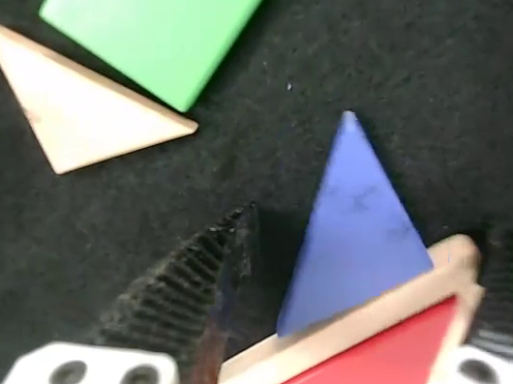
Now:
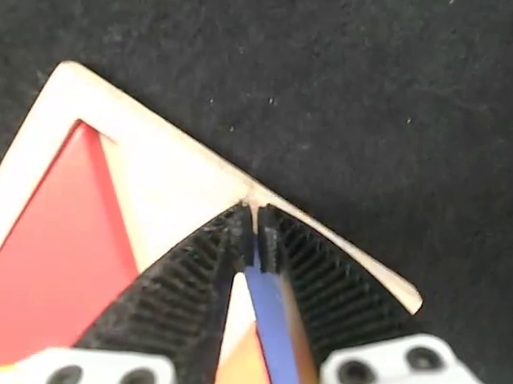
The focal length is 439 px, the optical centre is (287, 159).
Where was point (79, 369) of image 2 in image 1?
on the gripper
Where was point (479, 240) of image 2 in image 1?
out of view
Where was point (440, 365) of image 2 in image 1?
on the gripper
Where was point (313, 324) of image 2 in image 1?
on the gripper
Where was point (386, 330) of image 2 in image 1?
on the gripper
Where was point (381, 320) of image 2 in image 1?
on the gripper
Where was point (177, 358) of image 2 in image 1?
on the gripper
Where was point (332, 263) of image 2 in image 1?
on the gripper
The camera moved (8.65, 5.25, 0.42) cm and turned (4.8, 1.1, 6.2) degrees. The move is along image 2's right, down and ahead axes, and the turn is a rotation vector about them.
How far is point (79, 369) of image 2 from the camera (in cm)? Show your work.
In image 1: it moves with the camera, so can't triangulate
Depth by eye ≈ 7.4 cm
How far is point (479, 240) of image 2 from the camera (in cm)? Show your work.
In image 1: out of view, so can't triangulate
Depth by eye ≈ 13.9 cm
